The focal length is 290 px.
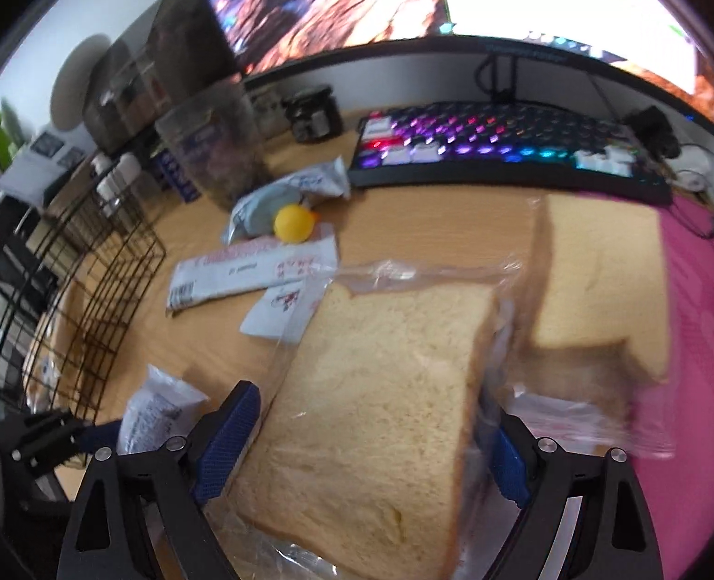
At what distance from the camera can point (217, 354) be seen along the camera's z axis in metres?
0.164

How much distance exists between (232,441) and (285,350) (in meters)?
0.076

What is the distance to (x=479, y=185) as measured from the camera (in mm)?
200

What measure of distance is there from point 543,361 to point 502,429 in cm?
5.6

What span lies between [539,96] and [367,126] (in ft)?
0.894

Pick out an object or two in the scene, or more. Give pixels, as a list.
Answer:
- bagged bread (374, 427)
- pink mat (694, 344)

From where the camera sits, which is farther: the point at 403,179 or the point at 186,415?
the point at 403,179

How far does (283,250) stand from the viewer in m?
0.192

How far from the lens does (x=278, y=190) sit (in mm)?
180

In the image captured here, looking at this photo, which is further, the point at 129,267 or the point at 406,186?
the point at 129,267

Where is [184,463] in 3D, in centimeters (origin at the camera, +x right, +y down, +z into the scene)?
(-5.0, 4.9, 6.0)

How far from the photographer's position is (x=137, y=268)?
26.3cm

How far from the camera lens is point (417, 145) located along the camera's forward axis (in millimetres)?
209

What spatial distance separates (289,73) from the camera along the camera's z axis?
21.6 centimetres

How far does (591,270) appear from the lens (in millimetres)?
110

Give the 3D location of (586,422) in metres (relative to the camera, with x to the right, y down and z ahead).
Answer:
(0.106, 0.060, 0.089)

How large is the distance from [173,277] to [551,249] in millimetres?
265

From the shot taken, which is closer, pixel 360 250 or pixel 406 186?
pixel 360 250
